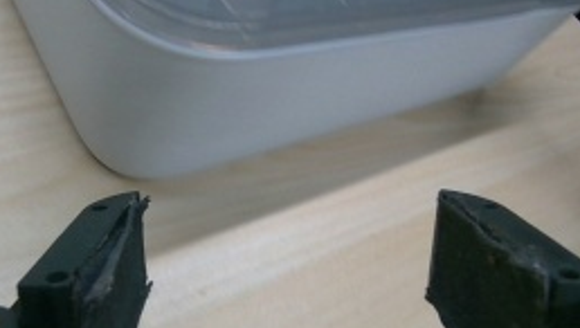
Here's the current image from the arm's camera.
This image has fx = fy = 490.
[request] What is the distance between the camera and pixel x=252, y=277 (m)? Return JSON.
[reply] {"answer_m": 0.194}
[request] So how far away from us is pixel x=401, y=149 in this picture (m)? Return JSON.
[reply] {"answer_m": 0.283}
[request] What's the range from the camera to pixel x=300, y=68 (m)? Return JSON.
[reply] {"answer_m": 0.167}
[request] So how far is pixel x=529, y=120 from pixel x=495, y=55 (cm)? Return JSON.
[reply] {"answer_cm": 10.1}
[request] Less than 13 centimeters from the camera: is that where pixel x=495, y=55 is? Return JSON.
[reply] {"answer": false}
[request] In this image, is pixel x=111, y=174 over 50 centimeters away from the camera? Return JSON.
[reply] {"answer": false}
